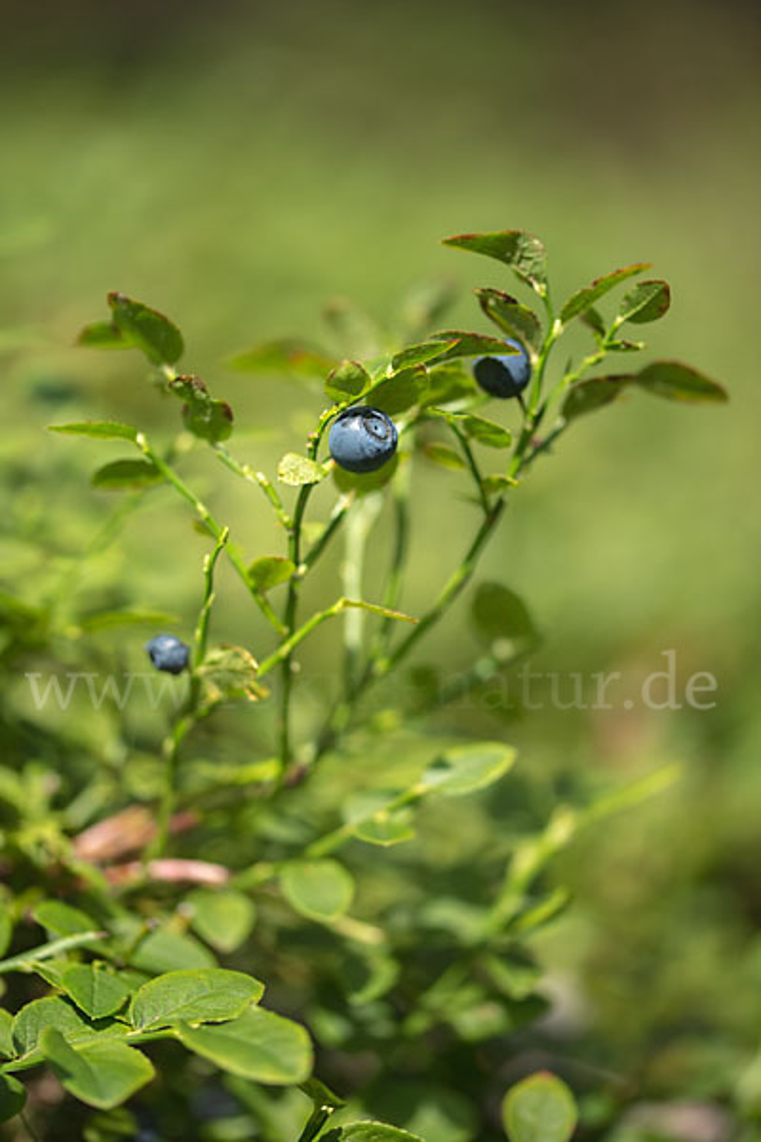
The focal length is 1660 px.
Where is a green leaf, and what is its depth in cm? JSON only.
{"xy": [255, 1047], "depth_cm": 17.7}
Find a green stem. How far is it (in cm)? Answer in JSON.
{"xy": [293, 602], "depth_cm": 20.4}
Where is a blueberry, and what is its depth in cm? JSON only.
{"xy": [362, 438], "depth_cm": 18.7}
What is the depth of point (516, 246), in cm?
19.7
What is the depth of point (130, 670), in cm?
26.1
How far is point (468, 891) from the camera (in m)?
0.253
